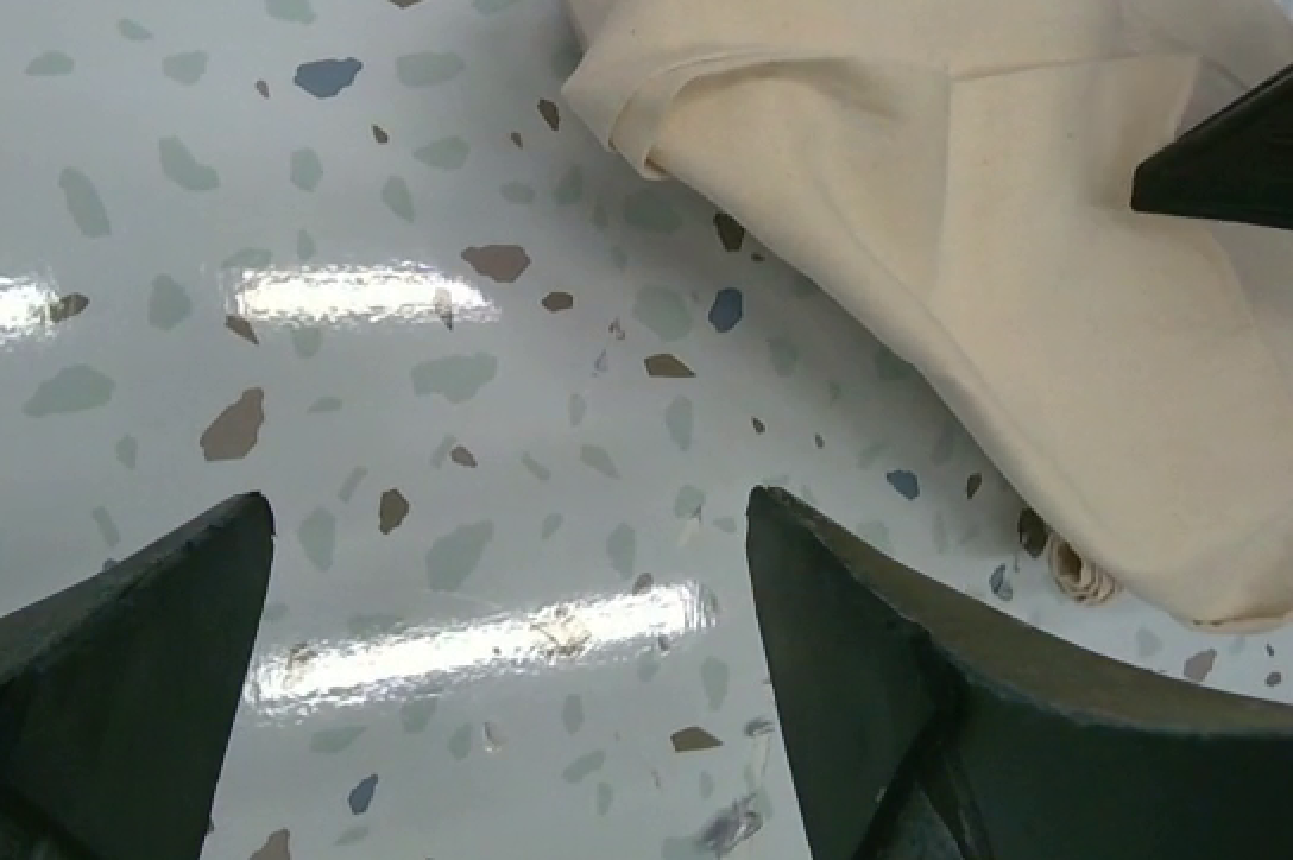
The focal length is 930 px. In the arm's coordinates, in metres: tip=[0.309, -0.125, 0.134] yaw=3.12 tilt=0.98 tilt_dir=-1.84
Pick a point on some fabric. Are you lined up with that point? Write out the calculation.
Fabric: pixel (897, 10)
Going straight down, the gripper lands at: (379, 472)
Gap right in the image ≈ 0.122 m
Gap up in the image ≈ 0.124 m
Image right, in the arm's axes = (cos(yaw), sin(yaw)) = (cos(3.12), sin(3.12)) = (-1.000, 0.022)
Image up, in the arm's axes = (-sin(yaw), cos(yaw)) = (-0.022, -1.000)
Move = gap right × image right + gap up × image up = 0.122 × (-1.000, 0.022) + 0.124 × (-0.022, -1.000) = (-0.125, -0.121) m
New position = tip + move = (0.309, -0.125) + (-0.125, -0.121) = (0.184, -0.246) m
Distance to move = √((-0.125)² + (-0.121)²) = 0.174 m
Lined up (within 0.02 m)? 0.174 ≥ 0.02, so no
